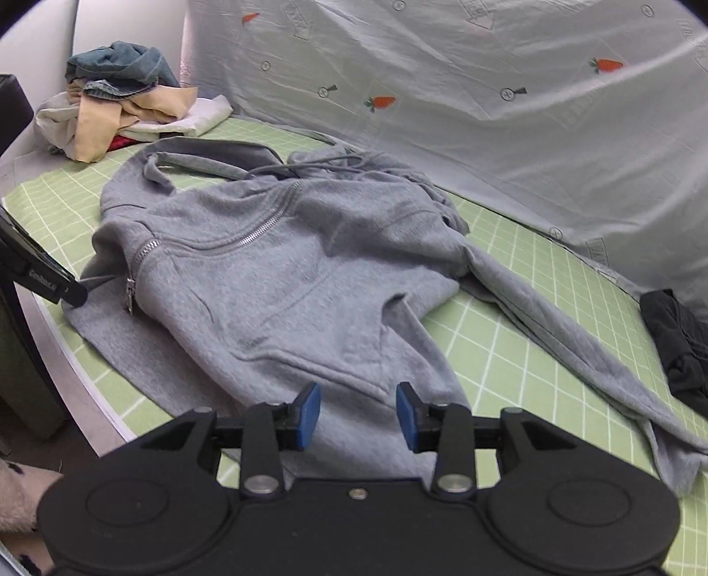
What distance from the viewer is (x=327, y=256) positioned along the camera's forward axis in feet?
1.058

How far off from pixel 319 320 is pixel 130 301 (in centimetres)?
15.1

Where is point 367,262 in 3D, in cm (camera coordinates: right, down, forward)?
(0.6, -4.2, 32.5)

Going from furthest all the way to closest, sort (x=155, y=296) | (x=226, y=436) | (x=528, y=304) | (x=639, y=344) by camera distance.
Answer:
(x=639, y=344)
(x=528, y=304)
(x=155, y=296)
(x=226, y=436)

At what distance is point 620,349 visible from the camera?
1.156ft

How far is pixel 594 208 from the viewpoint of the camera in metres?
0.506

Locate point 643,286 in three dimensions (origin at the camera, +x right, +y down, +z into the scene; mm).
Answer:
(588, -41, 496)

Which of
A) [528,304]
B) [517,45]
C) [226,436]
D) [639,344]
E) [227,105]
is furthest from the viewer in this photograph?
[227,105]

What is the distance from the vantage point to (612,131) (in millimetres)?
417

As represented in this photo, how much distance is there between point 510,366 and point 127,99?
2.612 ft

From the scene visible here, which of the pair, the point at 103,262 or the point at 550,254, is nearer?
the point at 103,262

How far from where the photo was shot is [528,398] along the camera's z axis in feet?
0.837

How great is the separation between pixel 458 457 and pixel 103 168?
2.142ft

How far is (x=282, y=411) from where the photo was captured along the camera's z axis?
0.301 feet

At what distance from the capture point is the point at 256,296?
25.2cm

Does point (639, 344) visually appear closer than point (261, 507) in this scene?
No

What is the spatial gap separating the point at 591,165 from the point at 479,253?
408 mm

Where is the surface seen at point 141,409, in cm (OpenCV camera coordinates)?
(-14.0, 6.6, 17.0)

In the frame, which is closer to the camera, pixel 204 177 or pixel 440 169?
pixel 204 177

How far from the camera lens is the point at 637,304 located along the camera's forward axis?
1.611ft

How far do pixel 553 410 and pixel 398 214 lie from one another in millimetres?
240

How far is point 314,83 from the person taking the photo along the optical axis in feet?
2.080

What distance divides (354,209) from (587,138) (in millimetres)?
513
